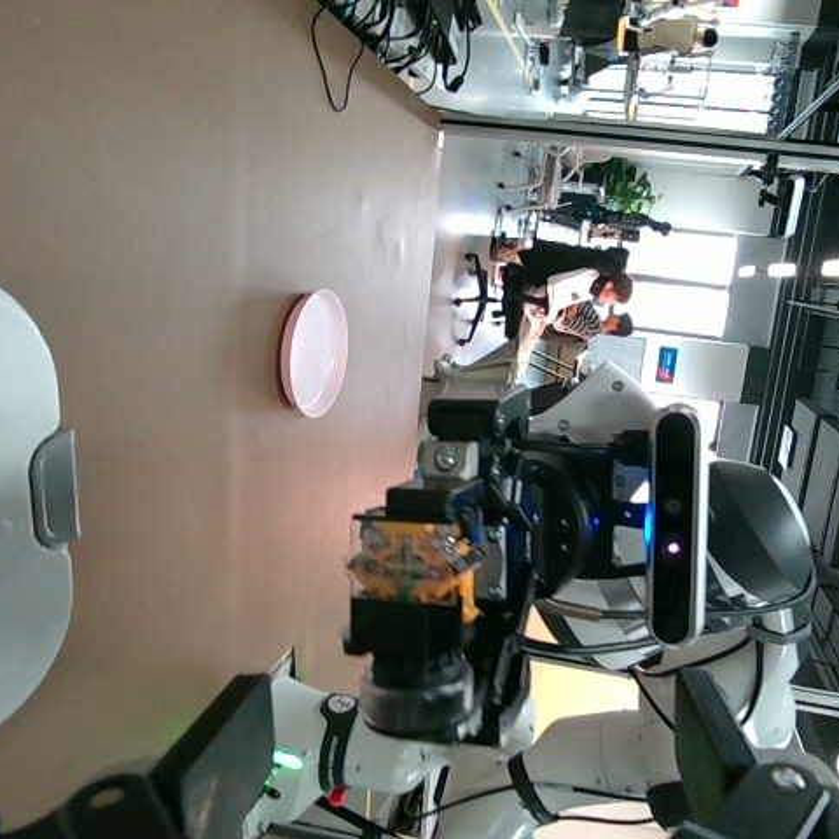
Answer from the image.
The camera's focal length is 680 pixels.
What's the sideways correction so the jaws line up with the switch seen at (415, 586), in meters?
left: 0.027 meters
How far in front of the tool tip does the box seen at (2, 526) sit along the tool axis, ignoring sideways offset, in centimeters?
about 16.7 centimeters
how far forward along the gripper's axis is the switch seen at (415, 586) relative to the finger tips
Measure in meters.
about 0.072 meters
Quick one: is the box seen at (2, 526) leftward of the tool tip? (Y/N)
Y
